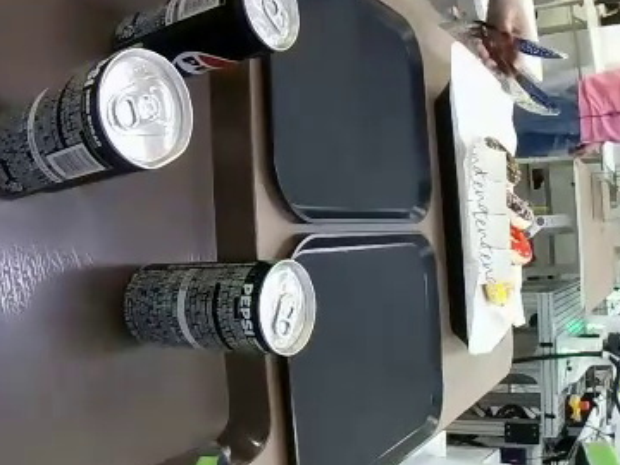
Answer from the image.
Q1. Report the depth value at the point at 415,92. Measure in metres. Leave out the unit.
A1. 0.803

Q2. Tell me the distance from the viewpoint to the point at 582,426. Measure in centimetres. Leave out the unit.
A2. 260.9

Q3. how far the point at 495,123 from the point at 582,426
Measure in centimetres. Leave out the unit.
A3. 215.9

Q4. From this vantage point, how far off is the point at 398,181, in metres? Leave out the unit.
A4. 0.745

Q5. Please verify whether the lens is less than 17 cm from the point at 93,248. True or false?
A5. false

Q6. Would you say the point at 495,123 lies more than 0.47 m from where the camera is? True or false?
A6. true

